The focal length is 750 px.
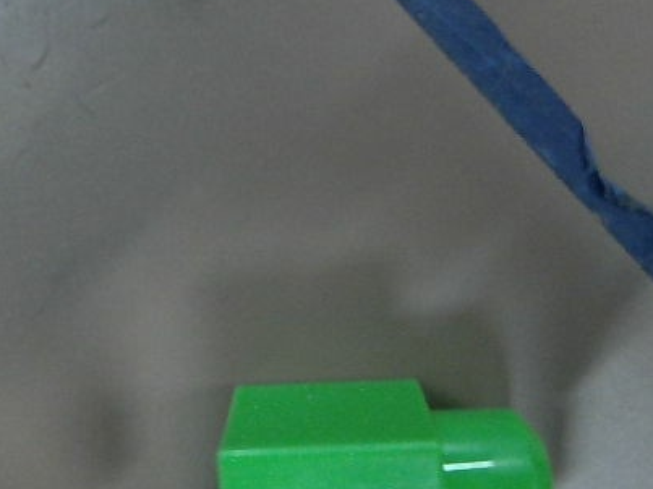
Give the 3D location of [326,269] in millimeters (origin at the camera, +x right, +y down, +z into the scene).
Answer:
(0, 5, 151)

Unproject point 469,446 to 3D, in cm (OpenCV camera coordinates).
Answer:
(2.5, 3.5, 13.2)

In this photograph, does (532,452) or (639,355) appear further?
(639,355)

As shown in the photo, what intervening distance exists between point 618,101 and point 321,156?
0.188 feet

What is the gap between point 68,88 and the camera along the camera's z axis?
144 millimetres

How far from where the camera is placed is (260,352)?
15.4cm

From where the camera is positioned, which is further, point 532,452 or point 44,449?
point 44,449

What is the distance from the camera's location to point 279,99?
0.14 meters

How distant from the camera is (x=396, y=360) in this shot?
0.505ft

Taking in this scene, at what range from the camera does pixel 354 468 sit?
0.406 feet

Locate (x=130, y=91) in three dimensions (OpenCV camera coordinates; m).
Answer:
(-0.038, -0.029, 0.144)

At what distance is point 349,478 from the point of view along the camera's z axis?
0.12 metres

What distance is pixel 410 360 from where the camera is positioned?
15.4 centimetres

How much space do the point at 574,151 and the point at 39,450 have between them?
4.92 inches

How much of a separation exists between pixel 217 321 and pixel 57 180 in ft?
0.14

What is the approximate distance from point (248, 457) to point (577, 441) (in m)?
0.07

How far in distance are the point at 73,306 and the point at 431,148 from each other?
7.8cm

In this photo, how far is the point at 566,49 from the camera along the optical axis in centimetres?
14.3

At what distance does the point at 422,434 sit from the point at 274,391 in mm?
35

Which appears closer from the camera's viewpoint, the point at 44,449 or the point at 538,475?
the point at 538,475

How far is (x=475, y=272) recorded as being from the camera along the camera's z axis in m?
0.15
